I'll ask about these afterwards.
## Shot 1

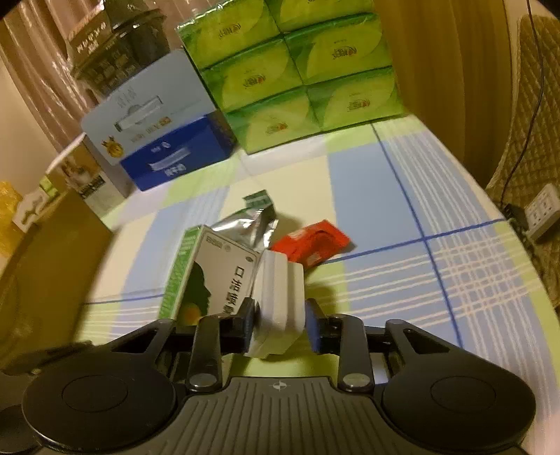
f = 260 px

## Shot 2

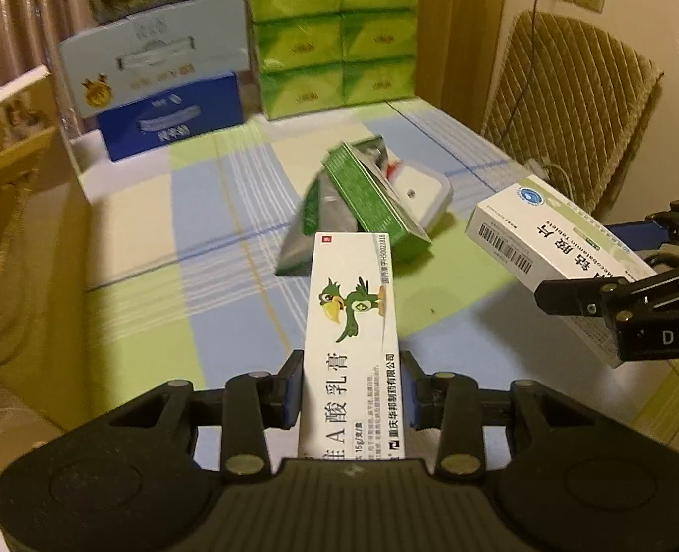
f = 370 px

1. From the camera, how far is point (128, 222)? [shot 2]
Maybe 39 centimeters.
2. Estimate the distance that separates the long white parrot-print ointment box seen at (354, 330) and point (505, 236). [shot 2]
approx 10 centimeters
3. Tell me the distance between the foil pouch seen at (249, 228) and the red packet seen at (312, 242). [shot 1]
roughly 6 centimeters
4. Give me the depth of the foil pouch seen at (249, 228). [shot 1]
About 23 centimeters.
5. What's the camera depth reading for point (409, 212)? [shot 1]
It's 23 centimeters away.
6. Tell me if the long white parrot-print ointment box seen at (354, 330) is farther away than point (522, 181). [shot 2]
No
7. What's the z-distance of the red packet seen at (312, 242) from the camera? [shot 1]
22 centimeters.
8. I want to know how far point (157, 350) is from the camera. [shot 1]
7 centimeters from the camera.
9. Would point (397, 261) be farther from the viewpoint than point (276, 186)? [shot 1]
No
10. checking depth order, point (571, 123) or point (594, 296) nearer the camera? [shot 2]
Point (594, 296) is nearer the lens.
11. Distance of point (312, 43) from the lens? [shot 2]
I'd say 48 centimeters.
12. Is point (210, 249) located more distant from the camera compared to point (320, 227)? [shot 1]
No
